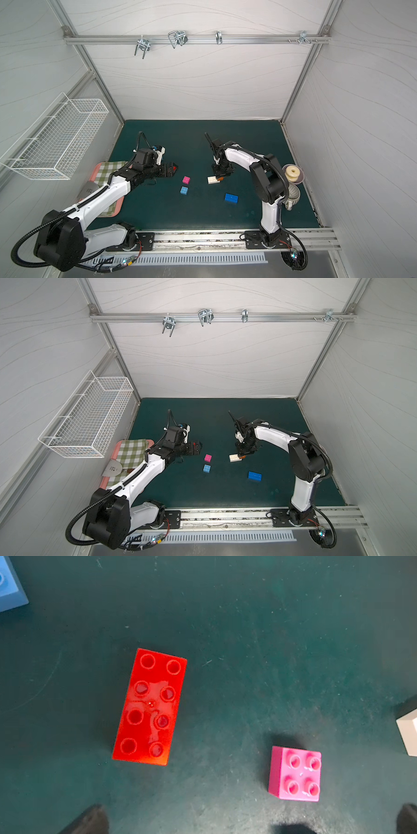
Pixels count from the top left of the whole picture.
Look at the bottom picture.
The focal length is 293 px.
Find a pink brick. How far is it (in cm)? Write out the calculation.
Position in the image: (294, 773)
Endpoints: (270, 771), (320, 776)
Apparent size = sqrt((320 - 270)^2 + (776 - 771)^2) = 50 px
Actual size ≈ 3.5 cm
Distance = focal length * actual size / apparent size = 293 * 3.5 / 50 = 20.5 cm
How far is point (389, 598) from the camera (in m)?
0.290
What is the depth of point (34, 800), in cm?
16.2
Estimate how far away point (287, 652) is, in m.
0.238
